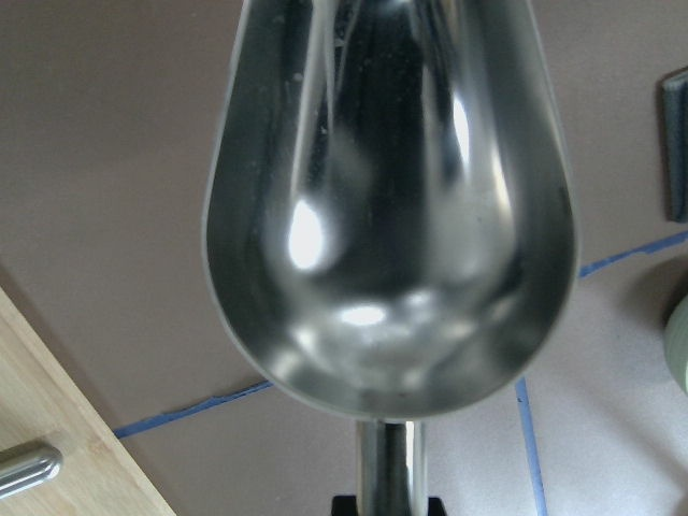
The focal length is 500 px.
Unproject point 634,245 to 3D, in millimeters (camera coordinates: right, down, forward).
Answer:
(248, -9, 425)

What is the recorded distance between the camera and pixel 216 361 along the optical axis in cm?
39.0

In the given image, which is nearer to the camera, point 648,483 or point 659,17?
point 659,17

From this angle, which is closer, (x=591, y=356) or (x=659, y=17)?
(x=659, y=17)

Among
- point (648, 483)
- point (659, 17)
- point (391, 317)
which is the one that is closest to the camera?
point (391, 317)

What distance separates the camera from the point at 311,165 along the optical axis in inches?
5.38

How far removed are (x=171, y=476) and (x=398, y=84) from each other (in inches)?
15.84

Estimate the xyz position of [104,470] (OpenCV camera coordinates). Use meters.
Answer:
(-0.188, 0.168, 0.388)

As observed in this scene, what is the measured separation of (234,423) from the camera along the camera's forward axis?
0.41 meters

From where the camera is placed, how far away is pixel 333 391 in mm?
120

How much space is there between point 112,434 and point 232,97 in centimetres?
34.7

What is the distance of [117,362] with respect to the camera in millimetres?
375

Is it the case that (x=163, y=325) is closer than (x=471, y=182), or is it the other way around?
(x=471, y=182)

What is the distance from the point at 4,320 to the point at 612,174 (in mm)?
458

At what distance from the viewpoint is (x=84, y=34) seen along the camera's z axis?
0.29m

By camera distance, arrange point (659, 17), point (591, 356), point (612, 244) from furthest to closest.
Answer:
point (591, 356) → point (612, 244) → point (659, 17)

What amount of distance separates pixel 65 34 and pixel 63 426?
0.27 metres

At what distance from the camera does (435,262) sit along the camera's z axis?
13.1 centimetres

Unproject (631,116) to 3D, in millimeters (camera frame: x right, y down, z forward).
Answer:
(219, -107, 380)

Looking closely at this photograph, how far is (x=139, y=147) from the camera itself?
0.32 metres

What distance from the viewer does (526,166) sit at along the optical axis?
14.3cm

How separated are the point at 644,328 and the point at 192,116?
43.0cm

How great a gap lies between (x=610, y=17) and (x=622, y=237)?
0.17m
